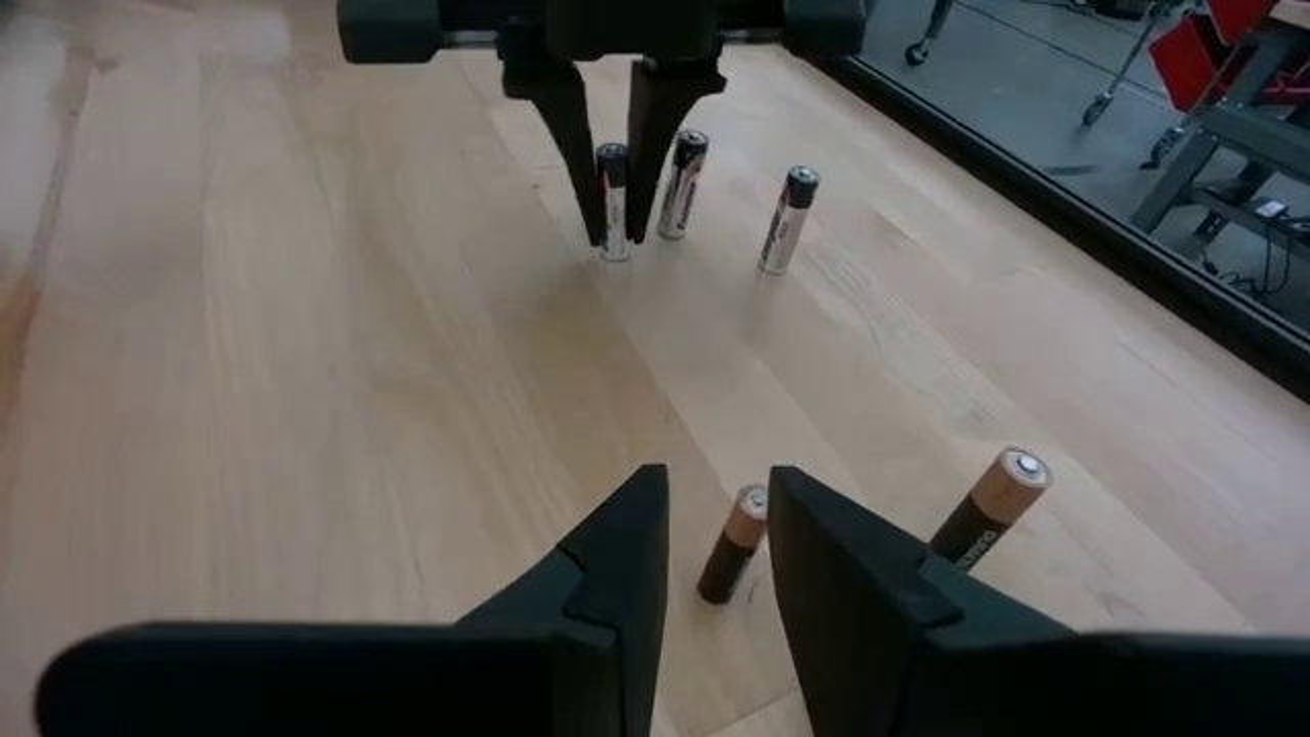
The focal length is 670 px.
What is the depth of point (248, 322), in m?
0.222
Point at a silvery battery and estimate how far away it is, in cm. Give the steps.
Location: (803, 177)
Edges: (771, 274), (806, 169)
Size in pixels = sqrt((806 - 771)^2 + (274 - 169)^2) = 111 px
Actual size ≈ 4.8 cm
Distance = focal length * actual size / size in pixels = 670 * 4.8 / 111 = 29.0 cm
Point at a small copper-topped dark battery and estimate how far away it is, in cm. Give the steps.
Location: (1012, 484)
Edges: (970, 489), (1010, 527)
Size in pixels = sqrt((1010 - 970)^2 + (527 - 489)^2) = 55 px
Actual size ≈ 1.4 cm
Distance = focal length * actual size / size in pixels = 670 * 1.4 / 55 = 17.1 cm
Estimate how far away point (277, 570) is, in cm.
16.4
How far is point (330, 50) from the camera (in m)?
0.392
